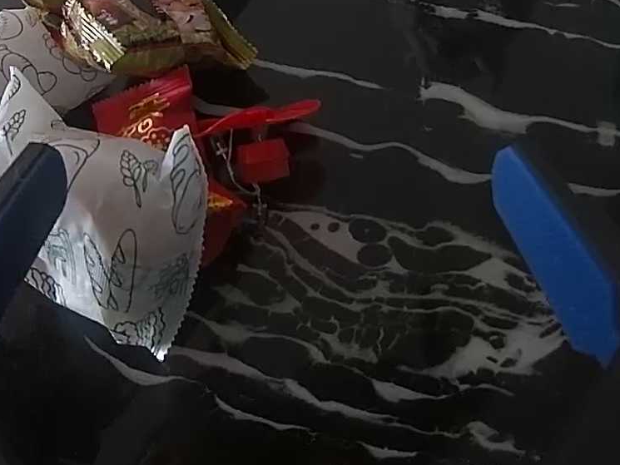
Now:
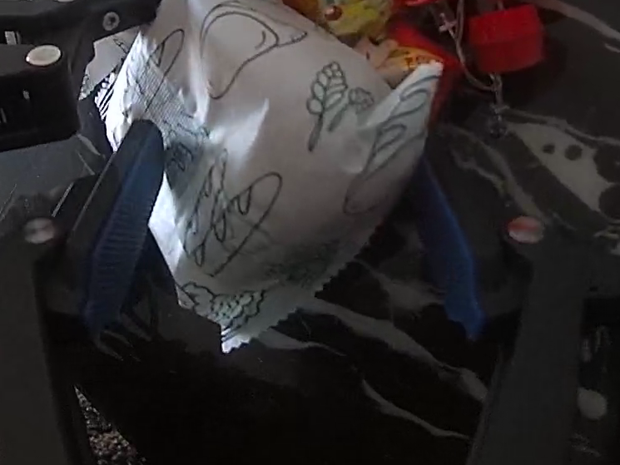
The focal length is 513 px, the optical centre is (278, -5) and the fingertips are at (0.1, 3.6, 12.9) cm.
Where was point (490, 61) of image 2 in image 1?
[252, 175]
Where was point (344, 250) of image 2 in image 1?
[178, 298]
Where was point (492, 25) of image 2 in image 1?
[253, 151]
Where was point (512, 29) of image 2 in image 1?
[265, 154]
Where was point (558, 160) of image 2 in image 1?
[323, 233]
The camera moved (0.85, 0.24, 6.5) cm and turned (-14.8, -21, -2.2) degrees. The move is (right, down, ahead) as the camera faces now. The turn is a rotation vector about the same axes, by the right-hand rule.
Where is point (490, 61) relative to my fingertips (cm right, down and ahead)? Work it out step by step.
Same point in image 1: (252, 175)
Lens distortion: too large to triangulate
Depth by eye ~ 11.9 cm
Right of the camera ~ 5.3 cm
Down from the camera ~ 1.6 cm
From the fingertips = (right, down, depth) - fingertips = (5.3, 1.6, 11.9) - (0.1, 3.6, 12.9) = (5.2, -2.0, -1.0) cm
If I closed now, would that point be between the fingertips? no
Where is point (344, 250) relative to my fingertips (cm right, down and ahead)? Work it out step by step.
Same point in image 1: (178, 298)
Lens distortion: too large to triangulate
Depth by eye ~ 10.1 cm
Right of the camera ~ 1.4 cm
Down from the camera ~ 5.5 cm
From the fingertips = (right, down, depth) - fingertips = (1.4, 5.5, 10.1) - (0.1, 3.6, 12.9) = (1.3, 1.9, -2.8) cm
If I closed now, would that point be between the fingertips? maybe
